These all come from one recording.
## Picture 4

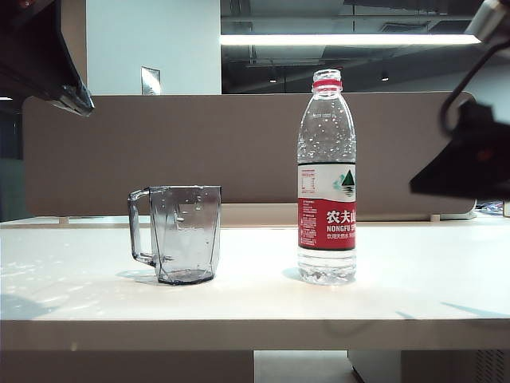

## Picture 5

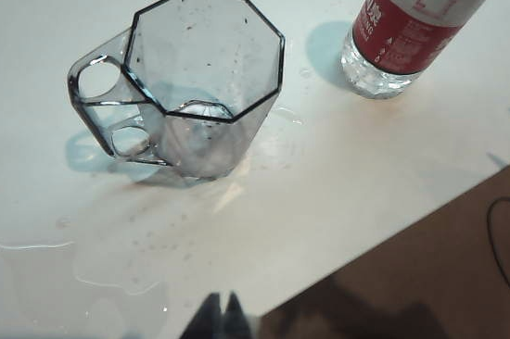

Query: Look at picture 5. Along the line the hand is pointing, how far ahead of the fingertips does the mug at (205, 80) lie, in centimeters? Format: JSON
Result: {"value_cm": 21.6}
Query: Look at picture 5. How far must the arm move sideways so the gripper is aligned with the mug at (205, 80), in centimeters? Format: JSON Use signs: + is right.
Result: {"right_cm": -3.4}
